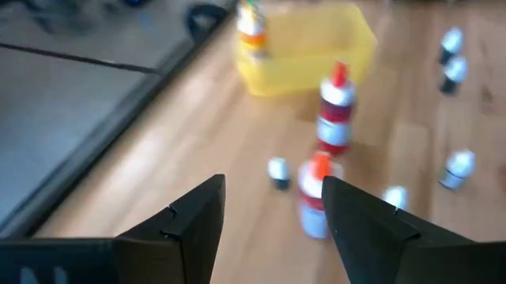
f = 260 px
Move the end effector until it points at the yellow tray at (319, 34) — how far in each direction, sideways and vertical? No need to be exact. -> Right by 0.10 m and up by 0.09 m.
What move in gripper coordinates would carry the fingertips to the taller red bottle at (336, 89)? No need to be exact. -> Right by 0.07 m, up by 0.02 m and forward by 0.15 m.
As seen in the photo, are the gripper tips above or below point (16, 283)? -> Above.
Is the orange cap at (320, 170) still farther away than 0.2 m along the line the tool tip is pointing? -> No.
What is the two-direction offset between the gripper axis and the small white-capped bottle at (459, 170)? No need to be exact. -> Right by 0.18 m and down by 0.05 m.
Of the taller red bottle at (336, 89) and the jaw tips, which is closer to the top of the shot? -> The taller red bottle at (336, 89).
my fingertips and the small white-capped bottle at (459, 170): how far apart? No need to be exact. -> 0.23 m.
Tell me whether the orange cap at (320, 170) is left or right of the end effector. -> Right.
